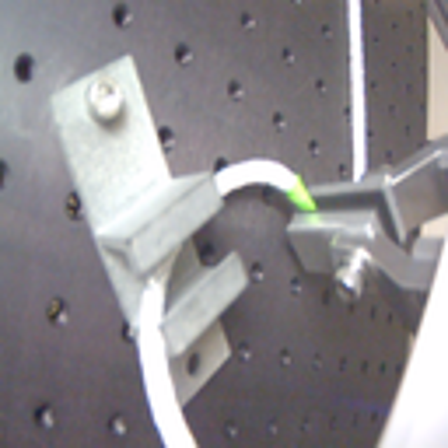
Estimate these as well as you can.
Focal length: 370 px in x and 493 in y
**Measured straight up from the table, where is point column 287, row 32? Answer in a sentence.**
It's 0.0 inches up.

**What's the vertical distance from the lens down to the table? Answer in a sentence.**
The camera is at 4.3 inches.

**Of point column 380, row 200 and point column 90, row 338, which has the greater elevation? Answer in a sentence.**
It's point column 380, row 200.

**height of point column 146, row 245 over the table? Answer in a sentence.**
It's 1.1 inches up.

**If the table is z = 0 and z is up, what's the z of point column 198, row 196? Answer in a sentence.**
It's 1.1 inches up.

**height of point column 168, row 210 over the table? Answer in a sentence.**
Its height is 1.1 inches.

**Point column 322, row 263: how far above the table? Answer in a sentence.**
Its height is 1.0 inches.

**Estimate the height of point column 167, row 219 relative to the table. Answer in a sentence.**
It's 1.1 inches up.

